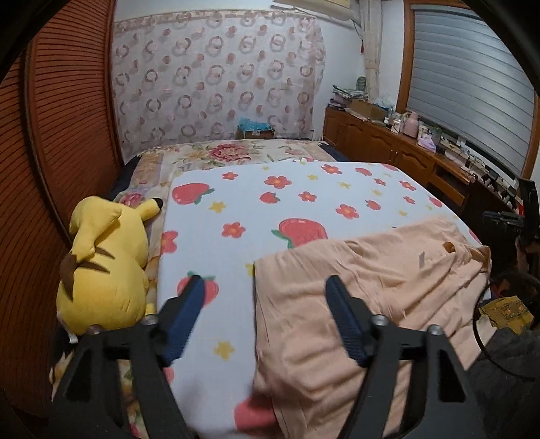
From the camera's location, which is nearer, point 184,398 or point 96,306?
point 184,398

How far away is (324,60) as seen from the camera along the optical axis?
1.675 metres

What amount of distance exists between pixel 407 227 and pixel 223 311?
1.083 feet

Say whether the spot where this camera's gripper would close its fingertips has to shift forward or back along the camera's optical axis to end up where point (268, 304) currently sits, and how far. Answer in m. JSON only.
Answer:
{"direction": "forward", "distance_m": 0.069}

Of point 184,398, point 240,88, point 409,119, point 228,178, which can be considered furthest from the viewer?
point 240,88

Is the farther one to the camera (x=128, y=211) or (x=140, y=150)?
(x=140, y=150)

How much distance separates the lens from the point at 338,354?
15.0 cm

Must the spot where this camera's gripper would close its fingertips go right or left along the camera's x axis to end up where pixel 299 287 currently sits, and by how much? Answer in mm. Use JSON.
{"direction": "right", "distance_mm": 37}

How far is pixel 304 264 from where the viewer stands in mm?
232

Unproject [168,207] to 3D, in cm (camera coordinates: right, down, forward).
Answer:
(-16.3, -3.5, 33.0)

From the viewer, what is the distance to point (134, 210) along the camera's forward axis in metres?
0.535

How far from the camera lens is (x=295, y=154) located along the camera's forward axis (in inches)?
50.96

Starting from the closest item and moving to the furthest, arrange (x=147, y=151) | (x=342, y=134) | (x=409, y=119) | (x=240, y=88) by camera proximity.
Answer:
(x=147, y=151) < (x=409, y=119) < (x=240, y=88) < (x=342, y=134)

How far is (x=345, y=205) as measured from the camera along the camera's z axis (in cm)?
36.3

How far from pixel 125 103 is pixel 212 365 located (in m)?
2.275

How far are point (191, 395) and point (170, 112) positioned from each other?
7.156ft

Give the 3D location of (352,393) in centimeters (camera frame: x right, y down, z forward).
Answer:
(7.4, 14.0, 12.2)

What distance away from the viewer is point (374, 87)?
1634 millimetres

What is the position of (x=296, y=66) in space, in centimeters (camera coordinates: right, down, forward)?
(33.4, -166.8, 166.8)

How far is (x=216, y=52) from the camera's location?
1417 millimetres

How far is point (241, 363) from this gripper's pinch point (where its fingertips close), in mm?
95

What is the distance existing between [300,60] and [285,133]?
0.879 m

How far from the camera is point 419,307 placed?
0.619ft

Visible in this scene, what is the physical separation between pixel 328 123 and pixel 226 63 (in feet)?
4.367

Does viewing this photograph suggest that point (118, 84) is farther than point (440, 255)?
Yes

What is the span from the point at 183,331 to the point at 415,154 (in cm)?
167.9

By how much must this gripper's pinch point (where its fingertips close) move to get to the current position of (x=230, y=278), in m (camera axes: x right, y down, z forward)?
(-0.038, 0.023, 0.100)
